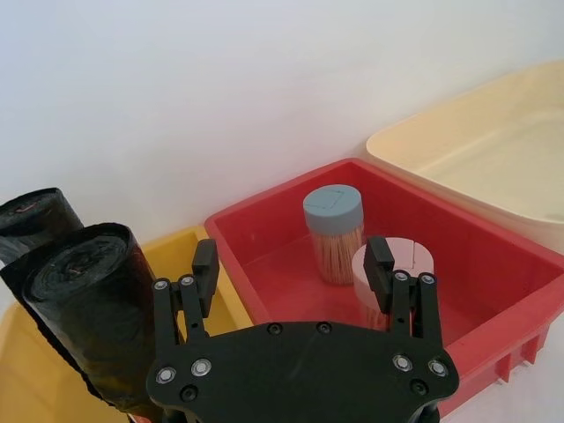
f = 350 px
Please tell me whether pixel <218, 397> or pixel <156, 148> is farther from the camera.
pixel <156, 148>
How far back from the lens is pixel <63, 346>?
about 154 mm
Can you tell how much farther the camera is from pixel <404, 28> than from pixel <110, 292>?
about 252 mm
Check which of pixel <49, 54> and pixel <419, 295> is farther from the camera.
pixel <49, 54>
